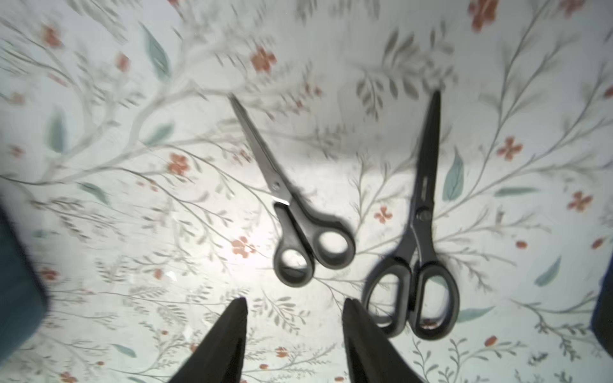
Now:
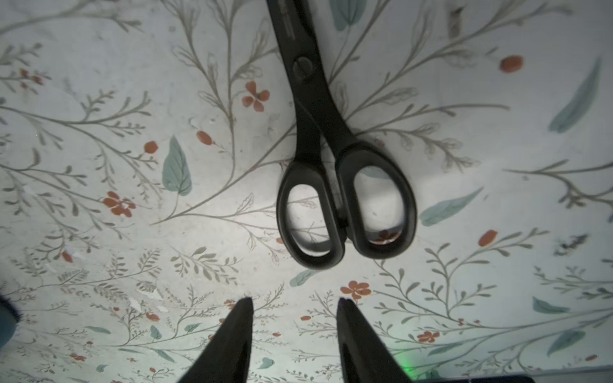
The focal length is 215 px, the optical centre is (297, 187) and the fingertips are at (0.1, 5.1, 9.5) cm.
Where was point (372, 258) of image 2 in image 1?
[417, 337]
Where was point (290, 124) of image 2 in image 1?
[396, 235]
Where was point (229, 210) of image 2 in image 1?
[326, 275]
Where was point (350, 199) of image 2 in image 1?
[421, 293]
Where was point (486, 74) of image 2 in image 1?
[508, 245]
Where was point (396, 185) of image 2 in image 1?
[448, 291]
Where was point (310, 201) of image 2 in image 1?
[386, 285]
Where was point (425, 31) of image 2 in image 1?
[485, 216]
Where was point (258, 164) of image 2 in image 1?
[365, 252]
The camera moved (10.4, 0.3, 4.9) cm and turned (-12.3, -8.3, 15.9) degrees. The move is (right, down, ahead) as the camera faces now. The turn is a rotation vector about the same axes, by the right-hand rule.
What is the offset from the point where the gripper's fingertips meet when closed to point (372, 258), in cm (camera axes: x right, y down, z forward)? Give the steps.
Match in image 1: (417, 337)
Lens distortion: small
With the camera's turn undone = (417, 337) rotated by (12.3, 8.3, -15.9) degrees = (478, 248)
Shift in x = 478 - 372 = 106 px
Pixels from centre = 478 - 297 = 181 px
Depth = (focal length × move right - pixels from centre × move ahead) / shift = (215 × 10.4 - 181 × 4.9) / 106 = (2236 - 886.9) / 106 = 1349.1 / 106 = 12.7 cm
Right of the camera ≈ 4.5 cm
Down from the camera ≈ 3.9 cm
From the fingertips = (right, down, depth) - fingertips = (4.5, 3.9, 12.7) - (0.1, 5.1, 9.5) = (4.4, -1.2, 3.2) cm
If I closed now, would that point be between the fingertips? no
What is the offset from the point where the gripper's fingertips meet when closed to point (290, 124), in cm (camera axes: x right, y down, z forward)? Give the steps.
Match in image 1: (396, 235)
Lens distortion: small
With the camera's turn undone = (396, 235) rotated by (12.3, 8.3, -15.9) degrees = (439, 155)
Shift in x = 439 - 290 = 149 px
Pixels from centre = 439 - 297 = 142 px
Depth = (focal length × move right - pixels from centre × move ahead) / shift = (215 × 10.4 - 142 × 4.9) / 149 = (2236 - 695.8) / 149 = 1540.2 / 149 = 10.3 cm
Right of the camera ≈ -0.3 cm
Down from the camera ≈ -2.8 cm
From the fingertips = (right, down, depth) - fingertips = (-0.3, -2.8, 10.3) - (0.1, 5.1, 9.5) = (-0.4, -7.9, 0.8) cm
If I closed now, would that point be between the fingertips? no
